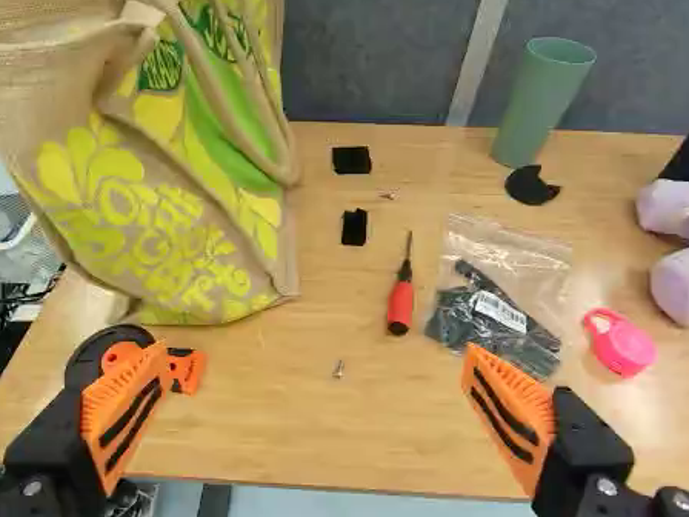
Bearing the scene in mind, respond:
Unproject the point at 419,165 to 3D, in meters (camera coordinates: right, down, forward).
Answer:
(0.120, -0.152, 0.629)

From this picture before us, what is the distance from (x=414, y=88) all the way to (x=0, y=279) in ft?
2.48

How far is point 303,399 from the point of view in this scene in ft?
1.16

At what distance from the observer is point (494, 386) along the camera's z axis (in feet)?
0.50

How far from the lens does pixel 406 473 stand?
31.9 cm

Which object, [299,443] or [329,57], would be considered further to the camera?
[329,57]

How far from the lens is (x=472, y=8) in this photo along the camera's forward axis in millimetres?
607

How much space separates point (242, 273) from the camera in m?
0.38

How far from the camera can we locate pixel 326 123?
27.56 inches

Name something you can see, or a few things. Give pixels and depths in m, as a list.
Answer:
- bag [169, 185]: 0.293 m
- red screwdriver [400, 305]: 0.406 m
- worktop [332, 448]: 0.327 m

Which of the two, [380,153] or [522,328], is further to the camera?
[380,153]

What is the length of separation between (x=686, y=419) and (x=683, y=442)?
0.088ft

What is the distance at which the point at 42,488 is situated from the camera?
92 millimetres

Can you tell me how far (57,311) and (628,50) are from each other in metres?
0.94

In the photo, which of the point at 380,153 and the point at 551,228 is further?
the point at 380,153

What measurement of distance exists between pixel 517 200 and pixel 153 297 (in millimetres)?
516

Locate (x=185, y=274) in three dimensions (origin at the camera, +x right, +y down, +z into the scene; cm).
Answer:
(-14.8, 1.5, 32.9)

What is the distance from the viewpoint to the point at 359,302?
0.43 metres
